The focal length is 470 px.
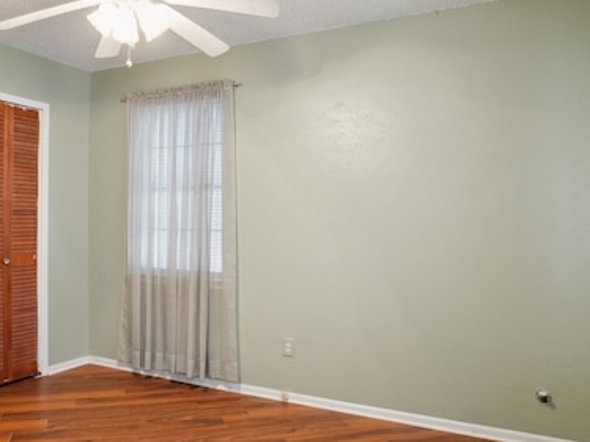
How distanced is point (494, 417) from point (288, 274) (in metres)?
1.45

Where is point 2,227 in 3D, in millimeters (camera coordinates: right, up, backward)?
(-2144, -46, -3208)

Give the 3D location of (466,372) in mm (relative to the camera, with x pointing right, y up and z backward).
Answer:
(973, -879, -2923)

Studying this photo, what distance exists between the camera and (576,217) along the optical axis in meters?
2.75

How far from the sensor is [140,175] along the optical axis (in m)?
3.62

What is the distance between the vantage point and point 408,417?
119 inches

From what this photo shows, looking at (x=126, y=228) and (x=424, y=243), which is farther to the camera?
(x=126, y=228)

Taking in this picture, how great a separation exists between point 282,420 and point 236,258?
1.12 metres

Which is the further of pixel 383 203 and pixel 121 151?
pixel 121 151

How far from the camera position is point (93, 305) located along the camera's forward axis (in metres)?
3.88

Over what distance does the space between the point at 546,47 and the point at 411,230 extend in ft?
3.94

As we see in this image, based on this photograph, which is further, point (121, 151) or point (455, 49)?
point (121, 151)

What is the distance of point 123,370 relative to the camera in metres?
3.72

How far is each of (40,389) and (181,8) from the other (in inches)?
110

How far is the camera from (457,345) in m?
2.94

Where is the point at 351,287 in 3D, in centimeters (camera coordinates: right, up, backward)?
(35, -43, -315)

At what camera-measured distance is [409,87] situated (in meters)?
3.05

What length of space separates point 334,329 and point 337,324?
39 millimetres

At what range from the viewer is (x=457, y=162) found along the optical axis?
2.96 metres

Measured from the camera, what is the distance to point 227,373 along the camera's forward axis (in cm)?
338

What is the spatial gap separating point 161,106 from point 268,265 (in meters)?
1.48
